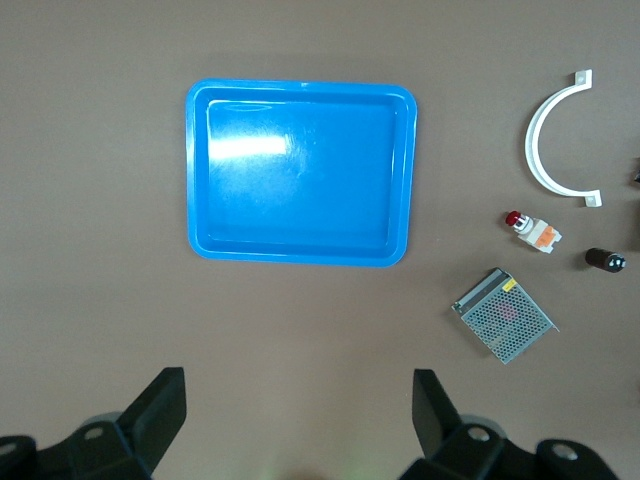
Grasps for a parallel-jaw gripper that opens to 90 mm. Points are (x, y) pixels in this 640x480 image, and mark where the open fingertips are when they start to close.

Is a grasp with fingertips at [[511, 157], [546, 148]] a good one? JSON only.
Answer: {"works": true}

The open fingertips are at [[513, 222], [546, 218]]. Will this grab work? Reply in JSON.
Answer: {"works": false, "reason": "misses"}

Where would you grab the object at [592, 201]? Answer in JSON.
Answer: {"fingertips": [[517, 153], [540, 149]]}

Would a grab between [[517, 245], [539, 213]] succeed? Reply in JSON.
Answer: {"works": true}

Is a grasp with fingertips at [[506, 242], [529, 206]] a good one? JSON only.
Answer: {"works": true}

